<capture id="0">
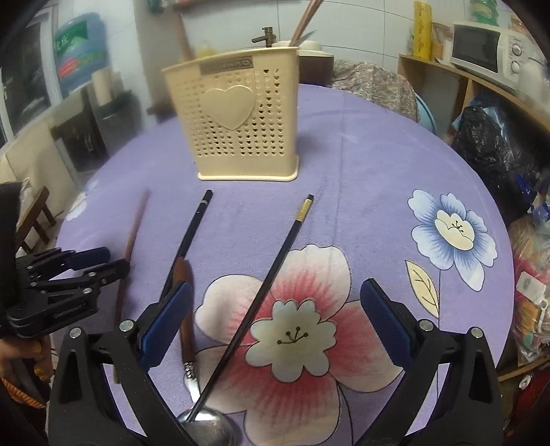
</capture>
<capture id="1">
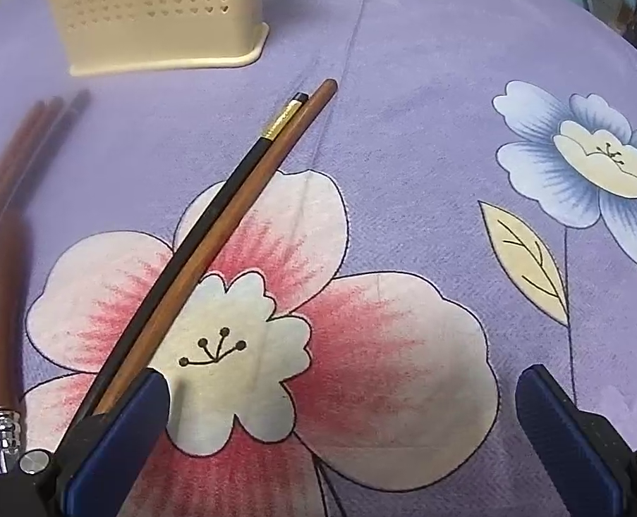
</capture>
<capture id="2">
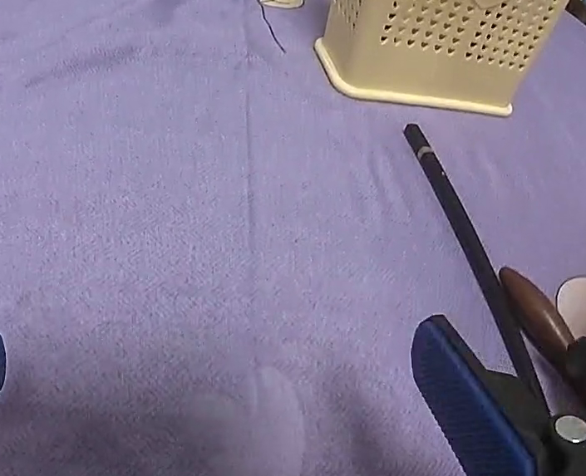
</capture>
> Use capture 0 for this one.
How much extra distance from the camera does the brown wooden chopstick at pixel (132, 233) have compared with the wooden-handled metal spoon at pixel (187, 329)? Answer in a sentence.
Compared with the wooden-handled metal spoon at pixel (187, 329), the brown wooden chopstick at pixel (132, 233) is farther from the lens by 2.9 in.
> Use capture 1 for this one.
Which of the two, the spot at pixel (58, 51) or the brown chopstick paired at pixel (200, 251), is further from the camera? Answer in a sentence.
Between the spot at pixel (58, 51) and the brown chopstick paired at pixel (200, 251), the more distant from the lens is the spot at pixel (58, 51).
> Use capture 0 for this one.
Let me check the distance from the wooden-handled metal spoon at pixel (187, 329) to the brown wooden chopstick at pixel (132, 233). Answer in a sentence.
The distance of the wooden-handled metal spoon at pixel (187, 329) from the brown wooden chopstick at pixel (132, 233) is about 5.6 in.
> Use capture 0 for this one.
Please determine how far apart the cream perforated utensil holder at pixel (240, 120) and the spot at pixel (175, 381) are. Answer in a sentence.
The cream perforated utensil holder at pixel (240, 120) and the spot at pixel (175, 381) sit about 9.5 in from each other.
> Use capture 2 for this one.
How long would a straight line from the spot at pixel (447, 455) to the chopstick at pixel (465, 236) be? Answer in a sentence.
The actual distance between the spot at pixel (447, 455) and the chopstick at pixel (465, 236) is close to 4.0 in.
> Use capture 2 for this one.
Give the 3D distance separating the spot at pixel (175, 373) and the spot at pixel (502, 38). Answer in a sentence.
The real-world distance between the spot at pixel (175, 373) and the spot at pixel (502, 38) is approximately 9.8 in.
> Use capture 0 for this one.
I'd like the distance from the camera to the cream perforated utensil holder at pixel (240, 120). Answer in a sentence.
From the look of it, the cream perforated utensil holder at pixel (240, 120) is 7.8 in from the camera.
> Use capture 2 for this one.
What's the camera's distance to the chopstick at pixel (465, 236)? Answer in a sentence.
In camera coordinates, the chopstick at pixel (465, 236) has a depth of 8.7 in.
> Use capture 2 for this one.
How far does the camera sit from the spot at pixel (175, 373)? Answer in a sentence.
Looking through the camera, the spot at pixel (175, 373) is about 5.9 in away.
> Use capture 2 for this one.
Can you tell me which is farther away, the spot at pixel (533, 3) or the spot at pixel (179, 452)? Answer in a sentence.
Between the spot at pixel (533, 3) and the spot at pixel (179, 452), the greater distance from the camera belongs to the spot at pixel (533, 3).
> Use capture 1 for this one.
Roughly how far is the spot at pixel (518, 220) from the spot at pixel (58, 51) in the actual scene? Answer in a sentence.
In the real scene, the spot at pixel (518, 220) and the spot at pixel (58, 51) are separated by 13.1 in, point to point.
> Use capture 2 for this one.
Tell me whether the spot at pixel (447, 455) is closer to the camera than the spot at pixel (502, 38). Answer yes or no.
Yes.
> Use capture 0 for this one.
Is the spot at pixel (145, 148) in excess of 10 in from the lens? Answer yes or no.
Yes.
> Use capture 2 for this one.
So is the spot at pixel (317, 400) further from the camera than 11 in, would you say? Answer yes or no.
No.
